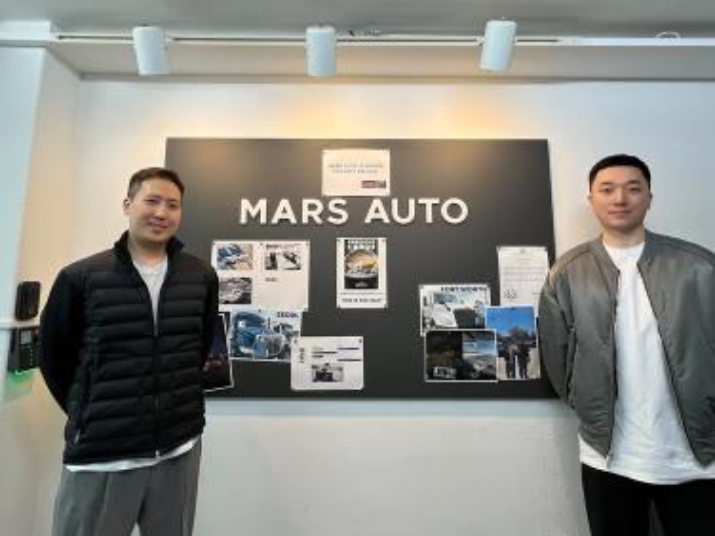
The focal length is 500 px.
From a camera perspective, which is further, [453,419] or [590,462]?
[453,419]

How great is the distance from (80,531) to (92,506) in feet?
0.25

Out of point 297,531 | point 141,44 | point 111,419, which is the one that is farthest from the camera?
point 297,531

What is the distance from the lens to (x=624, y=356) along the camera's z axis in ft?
5.95

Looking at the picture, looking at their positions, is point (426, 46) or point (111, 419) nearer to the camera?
point (111, 419)

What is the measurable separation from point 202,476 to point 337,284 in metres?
0.99

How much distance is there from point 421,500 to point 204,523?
912 mm

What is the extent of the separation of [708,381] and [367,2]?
1792 mm

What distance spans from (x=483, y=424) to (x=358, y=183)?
3.92 feet

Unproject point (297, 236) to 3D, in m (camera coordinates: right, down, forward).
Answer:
(-0.27, -0.15, 2.26)

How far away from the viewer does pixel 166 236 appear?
1.71 m

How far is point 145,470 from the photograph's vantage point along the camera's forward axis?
5.43 feet

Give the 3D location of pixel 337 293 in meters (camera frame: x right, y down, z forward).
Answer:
(-0.09, 0.10, 2.24)

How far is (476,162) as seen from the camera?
2.29 m

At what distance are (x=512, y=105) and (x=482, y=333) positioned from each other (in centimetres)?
109

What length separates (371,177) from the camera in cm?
229

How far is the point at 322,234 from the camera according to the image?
7.42ft

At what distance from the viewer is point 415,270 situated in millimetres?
2256

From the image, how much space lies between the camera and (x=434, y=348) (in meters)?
2.24

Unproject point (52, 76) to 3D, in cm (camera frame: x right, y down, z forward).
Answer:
(-134, -84, 211)

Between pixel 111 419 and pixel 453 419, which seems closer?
pixel 111 419

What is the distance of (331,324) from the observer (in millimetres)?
2239

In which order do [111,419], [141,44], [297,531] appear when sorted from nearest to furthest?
1. [111,419]
2. [141,44]
3. [297,531]
